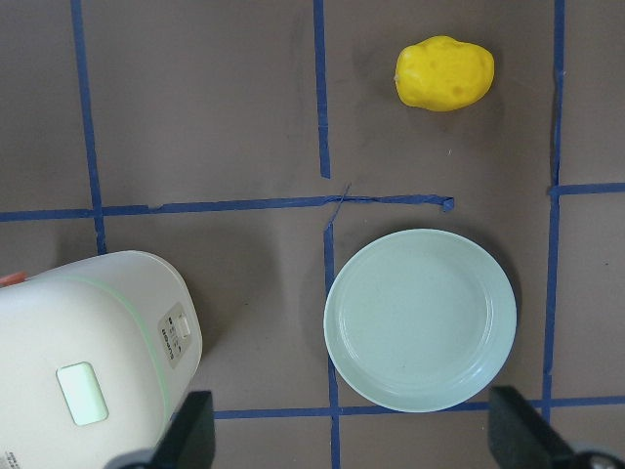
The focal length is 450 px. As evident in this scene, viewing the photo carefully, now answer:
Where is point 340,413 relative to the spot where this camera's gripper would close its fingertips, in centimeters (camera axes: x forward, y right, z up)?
(35.5, 1.4, -14.8)

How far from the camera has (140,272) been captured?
0.404 m

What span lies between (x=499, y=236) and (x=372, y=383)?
0.683 ft

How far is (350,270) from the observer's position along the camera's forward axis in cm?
46.8

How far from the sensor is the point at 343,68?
1.493ft

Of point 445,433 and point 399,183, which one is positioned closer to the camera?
point 399,183

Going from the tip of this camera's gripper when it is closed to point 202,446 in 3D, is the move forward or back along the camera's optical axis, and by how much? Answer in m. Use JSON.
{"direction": "back", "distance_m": 0.027}

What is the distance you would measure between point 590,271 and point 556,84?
7.87 inches

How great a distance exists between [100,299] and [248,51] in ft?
0.912

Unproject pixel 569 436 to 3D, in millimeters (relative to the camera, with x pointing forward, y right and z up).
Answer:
(514, 288, -235)

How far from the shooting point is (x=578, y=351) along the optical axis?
1.633 ft

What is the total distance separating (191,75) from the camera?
459mm

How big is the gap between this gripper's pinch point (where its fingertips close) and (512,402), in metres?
0.054

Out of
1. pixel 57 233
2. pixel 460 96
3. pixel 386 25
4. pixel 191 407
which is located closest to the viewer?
pixel 191 407

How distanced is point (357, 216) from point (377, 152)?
2.72 inches

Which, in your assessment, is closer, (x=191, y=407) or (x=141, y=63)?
(x=191, y=407)

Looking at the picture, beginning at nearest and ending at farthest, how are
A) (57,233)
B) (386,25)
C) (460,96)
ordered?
(460,96) → (386,25) → (57,233)

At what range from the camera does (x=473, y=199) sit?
0.474 m

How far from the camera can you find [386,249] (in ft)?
1.535

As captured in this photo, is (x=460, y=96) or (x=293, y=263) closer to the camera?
(x=460, y=96)

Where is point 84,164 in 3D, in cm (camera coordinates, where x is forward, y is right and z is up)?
(47.5, -24.7, 7.1)

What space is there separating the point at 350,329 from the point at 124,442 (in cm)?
24.1

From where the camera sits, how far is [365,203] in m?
0.476

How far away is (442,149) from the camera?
0.466 m

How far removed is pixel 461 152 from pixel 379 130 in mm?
88

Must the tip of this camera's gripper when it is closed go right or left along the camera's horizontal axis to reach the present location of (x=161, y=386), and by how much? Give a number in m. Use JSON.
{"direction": "left", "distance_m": 0.132}

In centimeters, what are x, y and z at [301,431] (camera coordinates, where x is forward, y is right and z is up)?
(51.9, -2.0, -23.0)
